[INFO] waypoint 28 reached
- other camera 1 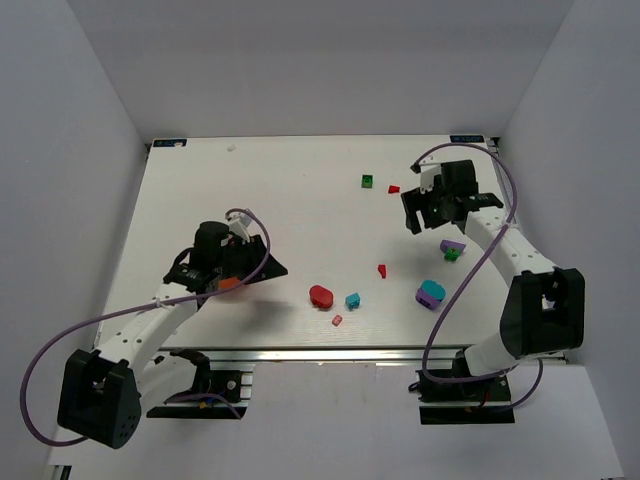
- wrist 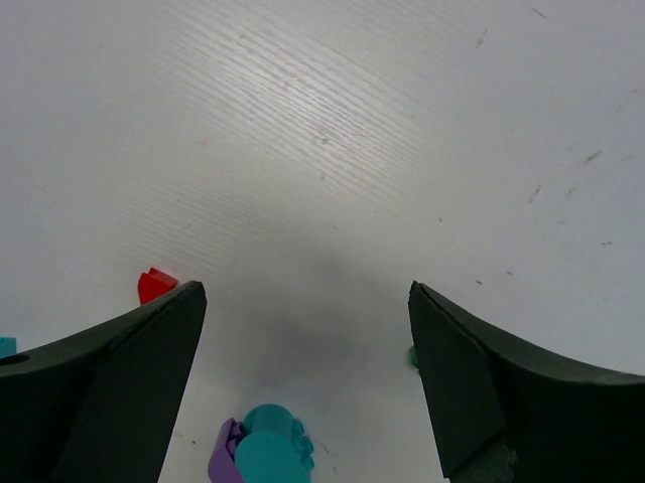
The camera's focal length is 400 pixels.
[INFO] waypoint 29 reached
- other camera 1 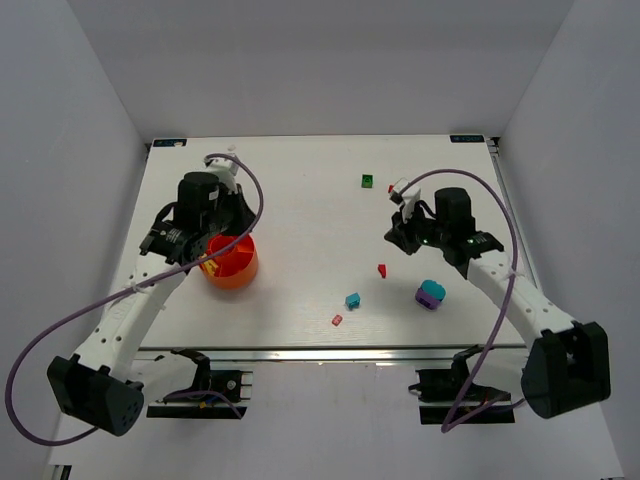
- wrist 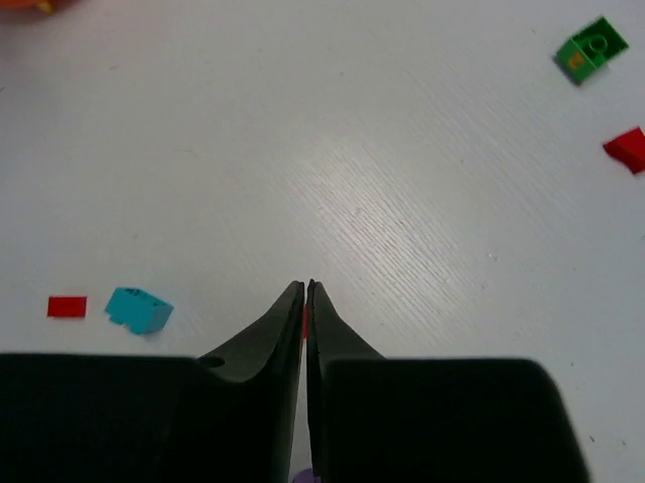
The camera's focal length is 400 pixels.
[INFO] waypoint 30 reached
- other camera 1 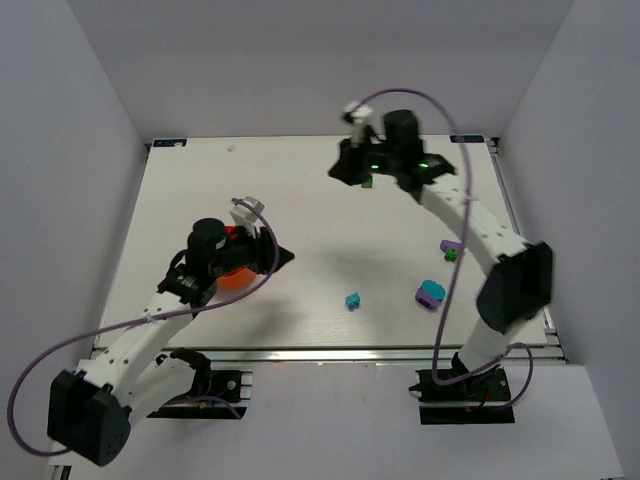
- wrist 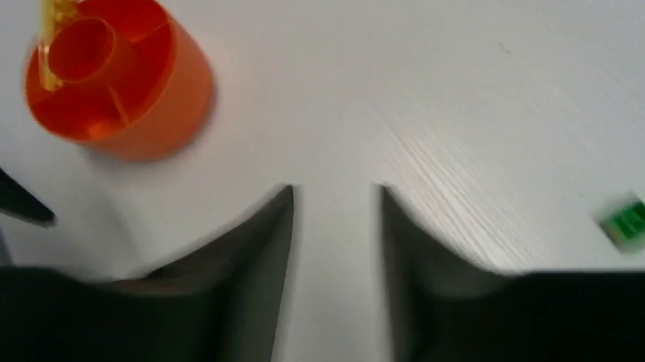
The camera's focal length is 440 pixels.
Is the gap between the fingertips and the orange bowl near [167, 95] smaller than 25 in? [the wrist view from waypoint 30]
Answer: Yes.
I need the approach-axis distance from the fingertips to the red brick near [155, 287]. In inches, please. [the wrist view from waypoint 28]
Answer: I'd say 2.1 in.
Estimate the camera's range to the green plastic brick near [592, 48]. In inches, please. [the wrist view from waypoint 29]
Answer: The depth is 11.5 in.
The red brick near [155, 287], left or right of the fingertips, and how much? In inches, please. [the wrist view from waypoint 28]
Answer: Approximately 3.9 in to the left.
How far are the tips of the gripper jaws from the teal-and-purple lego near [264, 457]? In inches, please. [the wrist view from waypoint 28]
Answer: The teal-and-purple lego near [264, 457] is 6.2 in away.
